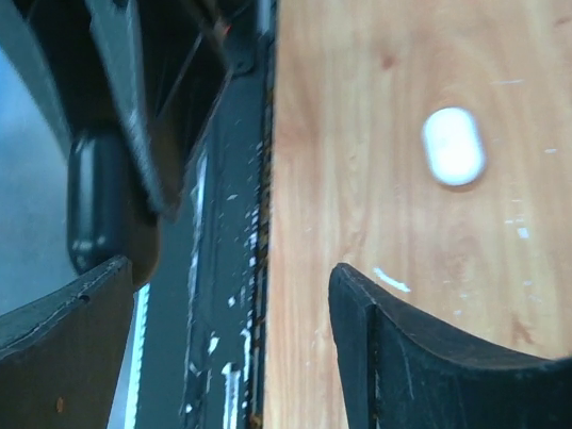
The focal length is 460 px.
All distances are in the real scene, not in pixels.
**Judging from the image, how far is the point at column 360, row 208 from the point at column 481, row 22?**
Approximately 20.0 cm

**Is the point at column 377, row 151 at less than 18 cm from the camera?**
No

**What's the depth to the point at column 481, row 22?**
Approximately 42.5 cm

